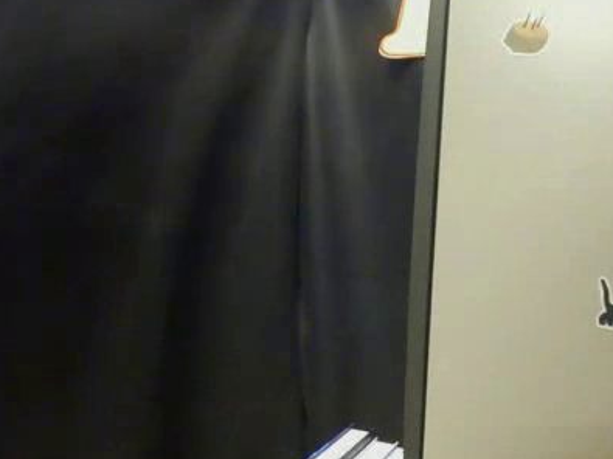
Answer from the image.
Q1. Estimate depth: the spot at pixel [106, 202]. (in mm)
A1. I'd estimate 636 millimeters.

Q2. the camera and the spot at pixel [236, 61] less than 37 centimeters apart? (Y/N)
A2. N

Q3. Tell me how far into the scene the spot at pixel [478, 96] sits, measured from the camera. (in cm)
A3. Looks like 35.8 centimeters.

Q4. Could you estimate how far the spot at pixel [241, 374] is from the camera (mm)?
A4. Approximately 868 millimeters.

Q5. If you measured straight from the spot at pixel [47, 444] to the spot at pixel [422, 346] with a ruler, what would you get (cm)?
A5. Estimated: 50.9 centimeters.

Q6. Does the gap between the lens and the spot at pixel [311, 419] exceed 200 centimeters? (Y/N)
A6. N

